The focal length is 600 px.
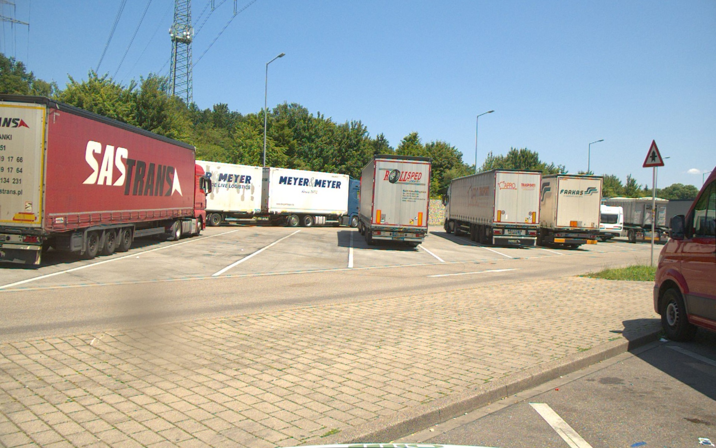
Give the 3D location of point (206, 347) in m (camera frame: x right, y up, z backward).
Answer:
(-1.68, -1.29, -6.41)

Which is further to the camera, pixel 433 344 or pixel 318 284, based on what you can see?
pixel 318 284

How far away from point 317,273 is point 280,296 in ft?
18.2

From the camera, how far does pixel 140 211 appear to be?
21077 mm

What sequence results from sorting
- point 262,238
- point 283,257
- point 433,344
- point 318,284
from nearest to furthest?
point 433,344, point 318,284, point 283,257, point 262,238

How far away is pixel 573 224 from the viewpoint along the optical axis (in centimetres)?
3323

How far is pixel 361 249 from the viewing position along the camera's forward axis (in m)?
25.9

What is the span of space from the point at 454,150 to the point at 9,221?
60413 millimetres

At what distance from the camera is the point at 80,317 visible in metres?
8.67

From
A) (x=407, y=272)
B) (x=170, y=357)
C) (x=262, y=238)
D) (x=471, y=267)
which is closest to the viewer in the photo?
(x=170, y=357)

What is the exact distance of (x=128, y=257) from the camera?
1878cm

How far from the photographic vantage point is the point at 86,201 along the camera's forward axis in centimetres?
1685

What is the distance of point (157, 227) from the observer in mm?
23768

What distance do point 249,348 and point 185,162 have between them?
2150 centimetres

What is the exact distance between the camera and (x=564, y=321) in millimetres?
8737

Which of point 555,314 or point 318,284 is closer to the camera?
point 555,314

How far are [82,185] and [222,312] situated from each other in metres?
9.46

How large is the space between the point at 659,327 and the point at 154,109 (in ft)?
139

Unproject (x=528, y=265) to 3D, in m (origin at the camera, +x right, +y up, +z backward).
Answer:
(5.73, -1.49, -20.94)

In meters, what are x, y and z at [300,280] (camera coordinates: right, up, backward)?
(-1.54, -1.39, -14.63)

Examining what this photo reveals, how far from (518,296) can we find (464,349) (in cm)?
471

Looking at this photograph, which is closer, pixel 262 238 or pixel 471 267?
pixel 471 267

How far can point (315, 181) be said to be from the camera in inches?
1800
